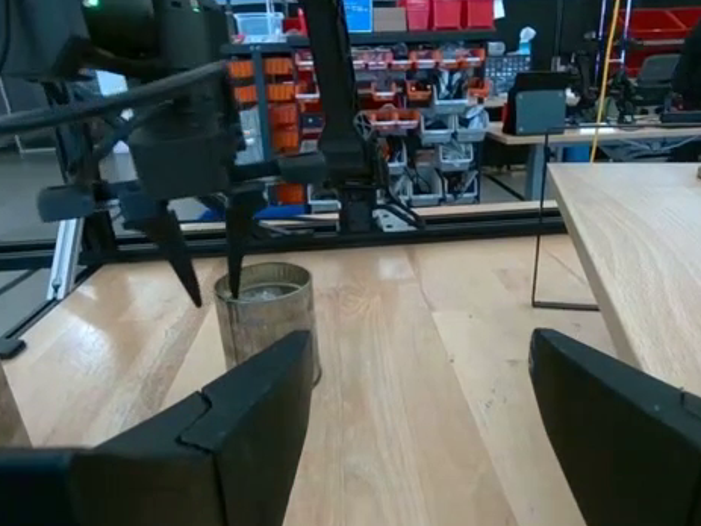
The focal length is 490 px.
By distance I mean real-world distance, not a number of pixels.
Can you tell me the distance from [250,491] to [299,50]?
8.284 feet

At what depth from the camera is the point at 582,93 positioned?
7.743 feet

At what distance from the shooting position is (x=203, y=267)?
0.657 meters

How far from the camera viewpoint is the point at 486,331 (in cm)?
46.1

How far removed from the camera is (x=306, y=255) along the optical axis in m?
0.681

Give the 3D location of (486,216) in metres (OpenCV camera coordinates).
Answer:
(0.210, -0.072, 0.745)

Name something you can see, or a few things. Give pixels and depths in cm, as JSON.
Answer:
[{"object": "grey metal cup", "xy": [268, 314], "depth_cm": 35.2}, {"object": "wooden table", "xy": [432, 370], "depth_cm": 40.7}, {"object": "raised wooden shelf", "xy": [674, 247], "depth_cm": 23.6}]

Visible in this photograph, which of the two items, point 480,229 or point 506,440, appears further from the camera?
point 480,229

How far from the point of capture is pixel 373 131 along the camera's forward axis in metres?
0.670

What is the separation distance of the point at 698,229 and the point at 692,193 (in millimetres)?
87

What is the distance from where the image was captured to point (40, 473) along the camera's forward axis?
0.118ft

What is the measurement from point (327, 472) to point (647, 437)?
0.276m

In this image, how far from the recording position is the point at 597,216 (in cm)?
29.2

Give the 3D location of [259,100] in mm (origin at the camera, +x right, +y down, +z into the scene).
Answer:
(-436, -782, 2386)

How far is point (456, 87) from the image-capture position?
2.098 meters

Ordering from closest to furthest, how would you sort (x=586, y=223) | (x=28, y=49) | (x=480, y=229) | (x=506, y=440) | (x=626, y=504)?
(x=626, y=504) → (x=28, y=49) → (x=586, y=223) → (x=506, y=440) → (x=480, y=229)

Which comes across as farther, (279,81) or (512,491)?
(279,81)

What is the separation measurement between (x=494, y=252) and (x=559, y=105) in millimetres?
1704
